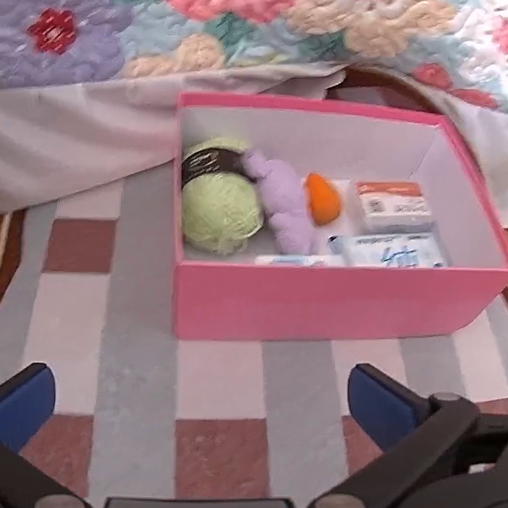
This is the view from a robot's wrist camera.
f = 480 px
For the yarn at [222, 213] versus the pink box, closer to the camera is the pink box.
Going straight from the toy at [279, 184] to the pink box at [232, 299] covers 132 mm.
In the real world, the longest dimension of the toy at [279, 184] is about 93 mm.
